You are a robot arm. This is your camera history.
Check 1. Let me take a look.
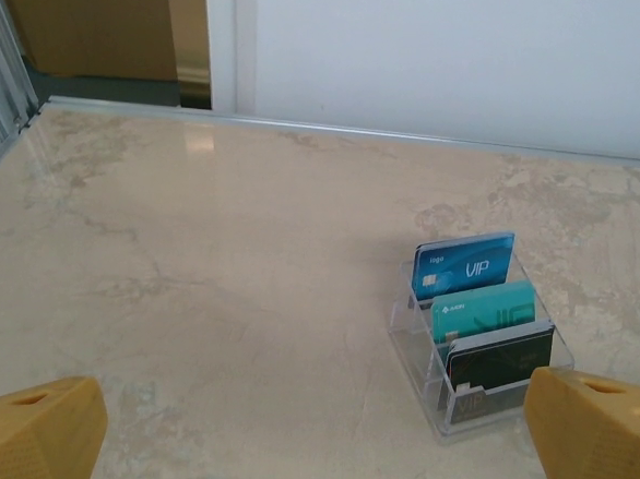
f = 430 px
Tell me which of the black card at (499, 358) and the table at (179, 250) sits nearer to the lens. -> Closer: the black card
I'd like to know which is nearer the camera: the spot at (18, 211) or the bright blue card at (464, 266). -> The bright blue card at (464, 266).
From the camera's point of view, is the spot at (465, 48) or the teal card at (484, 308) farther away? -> The spot at (465, 48) is the more distant one.
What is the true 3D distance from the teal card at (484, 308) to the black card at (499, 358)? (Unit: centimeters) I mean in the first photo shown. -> About 3.7 centimetres, straight-line.
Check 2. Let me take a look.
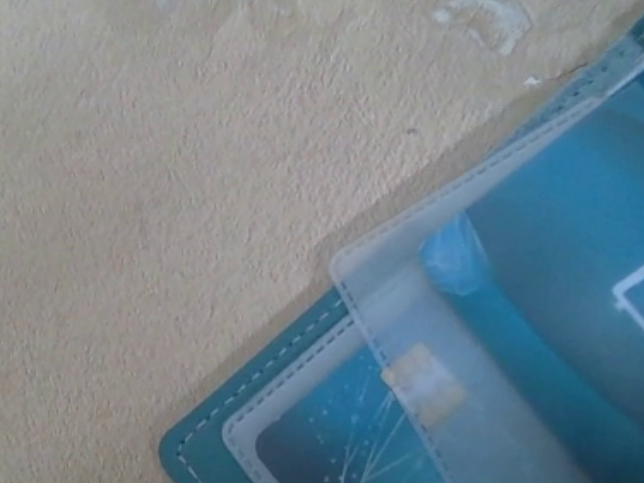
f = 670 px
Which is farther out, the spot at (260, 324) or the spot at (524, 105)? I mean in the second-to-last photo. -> The spot at (524, 105) is the farther one.
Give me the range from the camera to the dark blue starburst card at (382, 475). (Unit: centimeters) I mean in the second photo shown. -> Close to 10.6 centimetres.
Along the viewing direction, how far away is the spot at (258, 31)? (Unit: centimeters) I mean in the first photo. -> I'd estimate 55.7 centimetres.
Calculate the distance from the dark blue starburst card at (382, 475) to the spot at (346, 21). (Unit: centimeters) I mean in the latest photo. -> Around 7.7 centimetres.
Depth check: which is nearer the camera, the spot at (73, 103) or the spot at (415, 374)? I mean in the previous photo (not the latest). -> The spot at (415, 374) sits closer.
